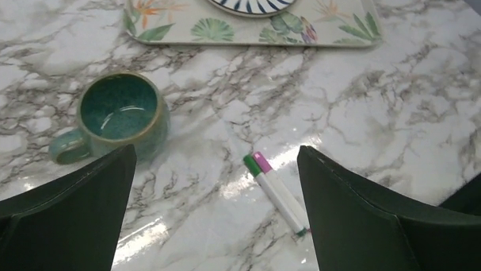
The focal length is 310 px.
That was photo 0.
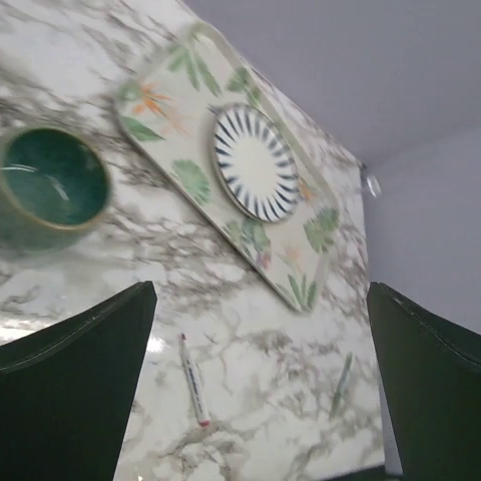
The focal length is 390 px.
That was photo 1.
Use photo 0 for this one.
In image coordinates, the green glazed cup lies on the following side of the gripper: left.
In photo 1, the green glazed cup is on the left.
